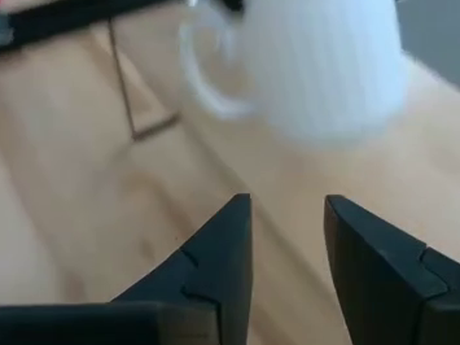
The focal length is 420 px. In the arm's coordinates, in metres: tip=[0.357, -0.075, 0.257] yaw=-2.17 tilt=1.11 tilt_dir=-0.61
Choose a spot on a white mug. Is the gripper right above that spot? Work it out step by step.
White mug: at (314, 42)
Going straight down, the gripper lands: below the image
Offset right in the image ≈ 0.013 m
Offset up in the image ≈ 0.098 m
Image right, in the arm's axes = (cos(yaw), sin(yaw)) = (cos(-2.17), sin(-2.17)) = (-0.564, -0.826)
Image up, in the arm's axes = (-sin(yaw), cos(yaw)) = (0.826, -0.564)
Move = offset right × image right + offset up × image up = 0.013 × (-0.564, -0.826) + 0.098 × (0.826, -0.564) = (0.074, -0.066) m
Goal = tip + move = (0.357, -0.075) + (0.074, -0.066) = (0.431, -0.141) m
Length of the move = √(0.074² + (-0.066)²) = 0.099 m
Lined up (within 0.02 m)? 0.099 ≥ 0.02, so no
